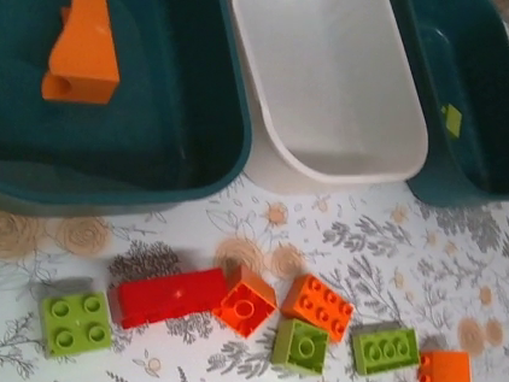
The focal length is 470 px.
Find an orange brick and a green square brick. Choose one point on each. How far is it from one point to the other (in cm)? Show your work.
Orange brick: at (311, 303), depth ~ 33.8 cm
Green square brick: at (75, 321), depth ~ 25.1 cm
Difference in the image plane ~ 13.1 cm
Depth difference = 33.8 - 25.1 = 8.7 cm
Total distance = sqrt(difference in the image plane**2 + depth difference**2) = sqrt(13.1**2 + 8.7**2) = 15.7 cm
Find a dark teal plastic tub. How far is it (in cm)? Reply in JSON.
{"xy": [169, 140], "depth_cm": 32.3}
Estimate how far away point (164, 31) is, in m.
0.338
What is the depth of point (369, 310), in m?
0.397
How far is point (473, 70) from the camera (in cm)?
53.6
